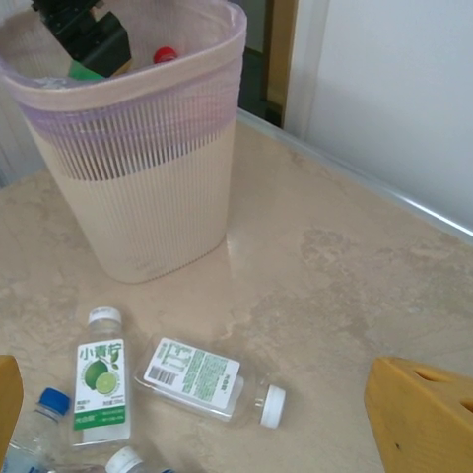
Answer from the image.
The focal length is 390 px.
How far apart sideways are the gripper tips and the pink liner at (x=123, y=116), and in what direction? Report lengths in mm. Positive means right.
-62
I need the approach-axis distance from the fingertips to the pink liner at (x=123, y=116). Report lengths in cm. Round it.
28
